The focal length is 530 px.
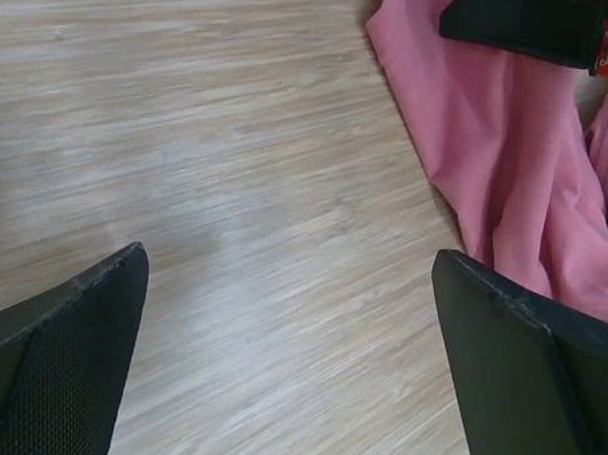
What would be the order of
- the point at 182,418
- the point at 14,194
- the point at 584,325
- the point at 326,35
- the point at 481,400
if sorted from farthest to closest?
the point at 326,35
the point at 182,418
the point at 14,194
the point at 481,400
the point at 584,325

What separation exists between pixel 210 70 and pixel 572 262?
21.0cm

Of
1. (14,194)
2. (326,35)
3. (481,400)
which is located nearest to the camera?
(481,400)

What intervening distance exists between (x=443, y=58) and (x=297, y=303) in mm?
136

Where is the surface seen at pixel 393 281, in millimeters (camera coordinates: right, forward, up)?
(42, 248, -25)

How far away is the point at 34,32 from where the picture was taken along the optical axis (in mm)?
162

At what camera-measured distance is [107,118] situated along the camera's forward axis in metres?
0.17

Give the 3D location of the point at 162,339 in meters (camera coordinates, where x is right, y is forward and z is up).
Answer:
(-0.050, 0.188, -0.039)

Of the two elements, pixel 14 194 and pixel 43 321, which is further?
pixel 14 194

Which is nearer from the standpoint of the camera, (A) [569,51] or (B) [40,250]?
(B) [40,250]

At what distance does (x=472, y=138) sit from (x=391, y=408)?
13.3cm

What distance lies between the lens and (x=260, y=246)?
20.9cm

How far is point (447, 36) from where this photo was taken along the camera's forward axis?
0.24 m

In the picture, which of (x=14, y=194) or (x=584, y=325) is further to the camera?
(x=14, y=194)

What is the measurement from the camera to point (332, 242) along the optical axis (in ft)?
0.75

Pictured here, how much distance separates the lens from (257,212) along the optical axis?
207 millimetres

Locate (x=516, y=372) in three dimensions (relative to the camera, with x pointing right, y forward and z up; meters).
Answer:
(0.039, 0.098, -0.027)

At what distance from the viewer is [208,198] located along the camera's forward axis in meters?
0.20

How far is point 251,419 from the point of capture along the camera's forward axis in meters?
0.21

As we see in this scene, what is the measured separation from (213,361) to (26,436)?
11.5 centimetres

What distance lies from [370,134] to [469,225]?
0.07 m

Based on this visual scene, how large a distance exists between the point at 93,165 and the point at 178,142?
31mm

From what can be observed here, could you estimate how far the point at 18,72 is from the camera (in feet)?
0.52
